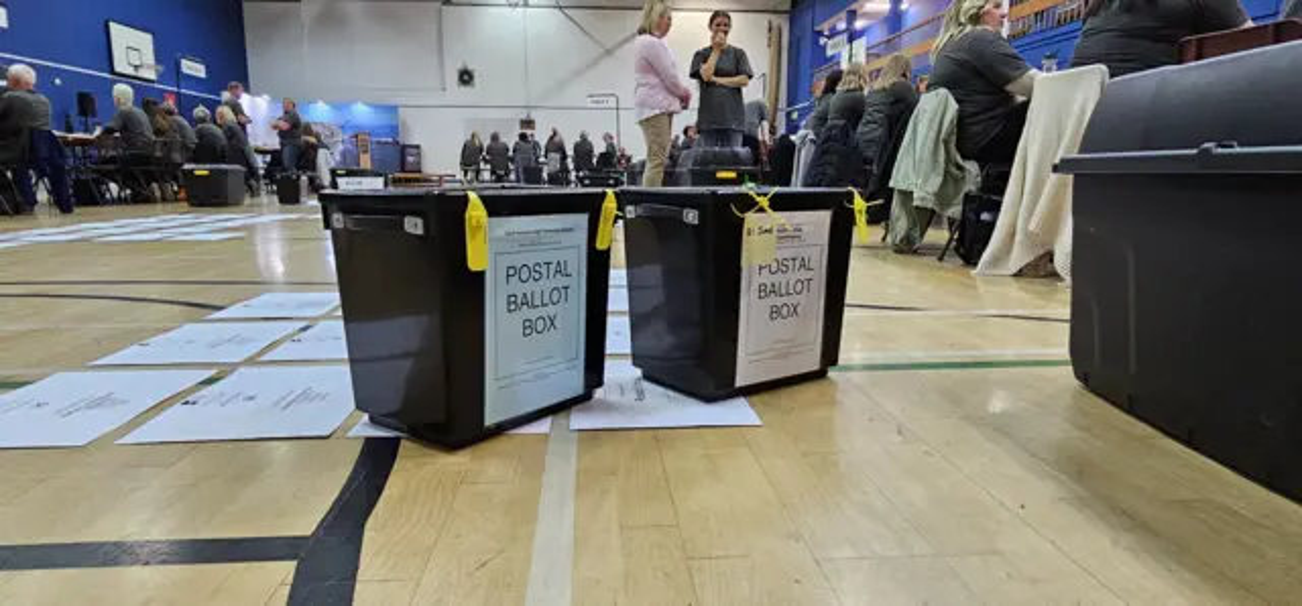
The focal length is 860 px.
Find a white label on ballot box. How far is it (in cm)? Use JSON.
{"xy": [534, 314], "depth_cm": 123.6}
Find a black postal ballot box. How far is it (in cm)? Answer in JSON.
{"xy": [472, 306], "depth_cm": 114.4}
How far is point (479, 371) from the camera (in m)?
1.174
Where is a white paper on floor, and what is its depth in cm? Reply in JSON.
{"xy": [257, 407], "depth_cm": 134.2}
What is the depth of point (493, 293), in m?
1.169
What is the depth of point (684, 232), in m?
1.341
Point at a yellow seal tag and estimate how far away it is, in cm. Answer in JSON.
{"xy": [477, 232], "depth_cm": 111.1}
